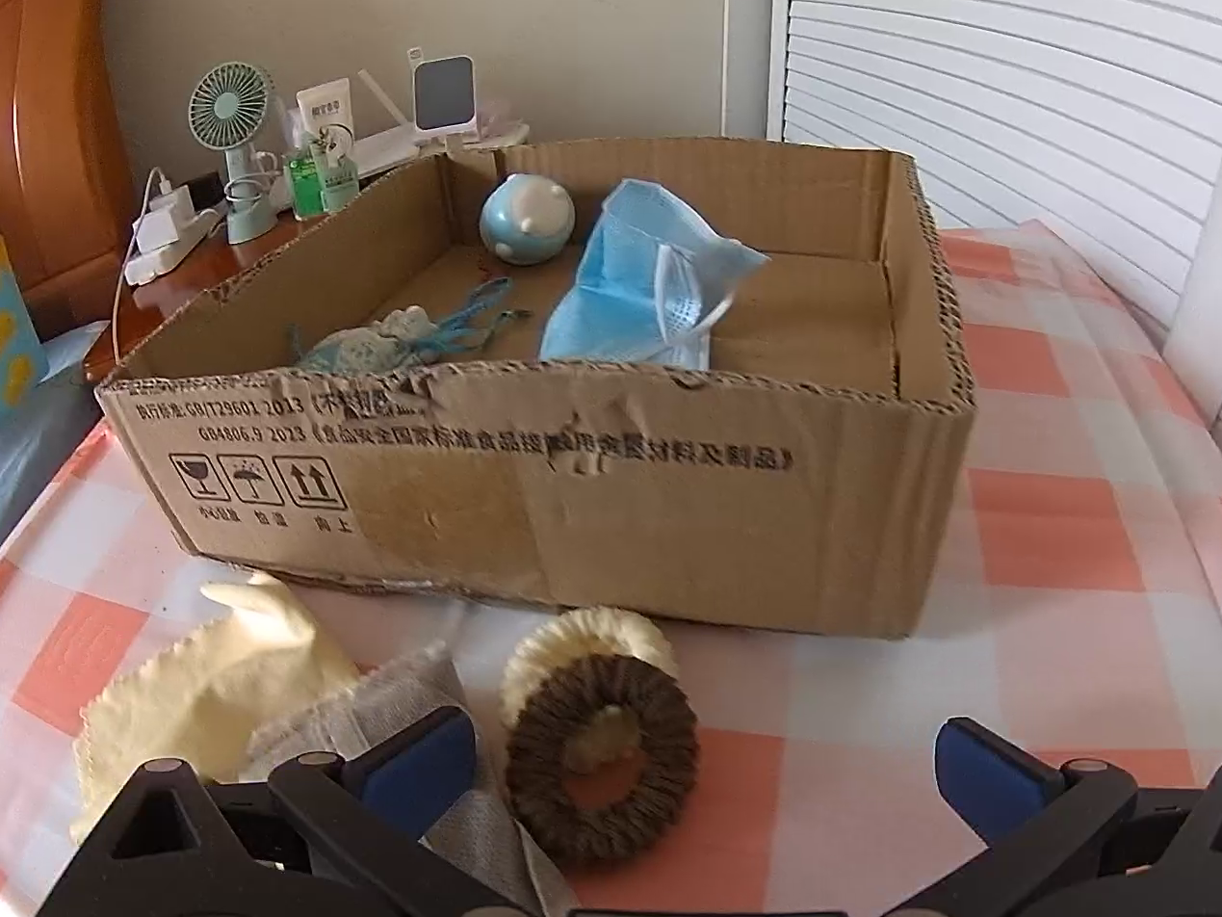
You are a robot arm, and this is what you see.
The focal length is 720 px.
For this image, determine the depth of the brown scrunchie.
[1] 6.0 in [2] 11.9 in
[1] 6.0 in

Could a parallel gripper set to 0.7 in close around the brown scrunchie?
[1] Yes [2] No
[2] No

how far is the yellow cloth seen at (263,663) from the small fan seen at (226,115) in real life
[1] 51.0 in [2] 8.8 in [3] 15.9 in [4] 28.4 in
[4] 28.4 in

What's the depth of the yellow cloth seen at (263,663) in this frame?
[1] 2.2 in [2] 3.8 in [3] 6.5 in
[3] 6.5 in

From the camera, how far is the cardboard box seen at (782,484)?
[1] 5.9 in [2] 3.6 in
[1] 5.9 in

